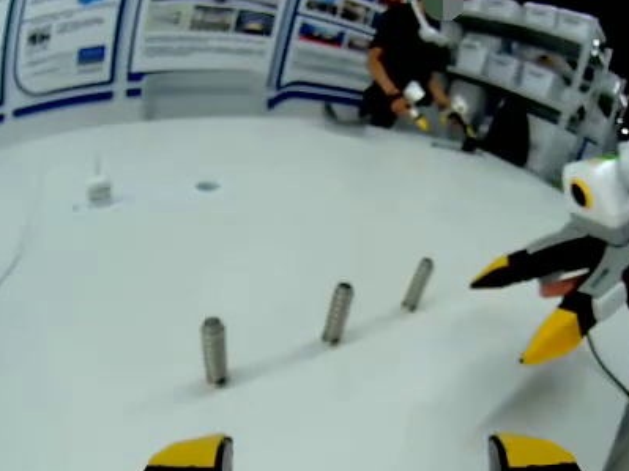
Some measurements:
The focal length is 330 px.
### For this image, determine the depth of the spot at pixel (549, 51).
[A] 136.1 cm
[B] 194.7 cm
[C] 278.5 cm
B

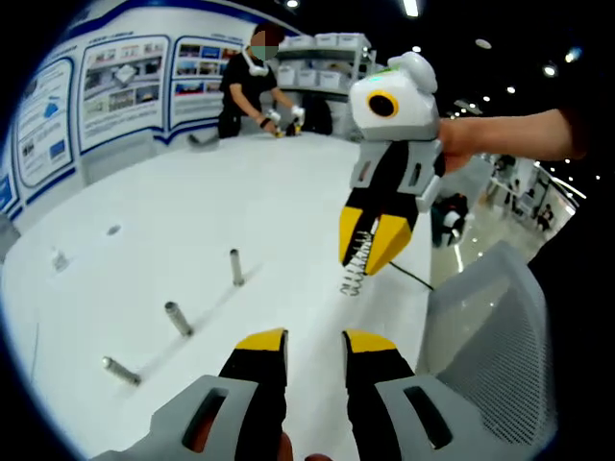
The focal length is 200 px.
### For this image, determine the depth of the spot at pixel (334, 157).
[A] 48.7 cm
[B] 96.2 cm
B

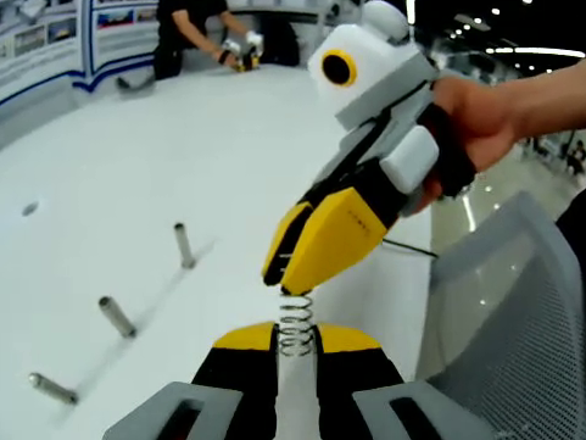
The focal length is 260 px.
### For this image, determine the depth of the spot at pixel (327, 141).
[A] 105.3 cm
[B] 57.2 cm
B

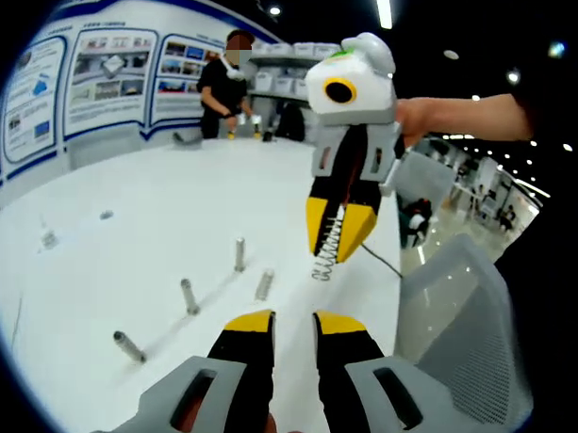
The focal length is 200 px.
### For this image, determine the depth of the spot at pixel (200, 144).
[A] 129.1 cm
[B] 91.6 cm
B

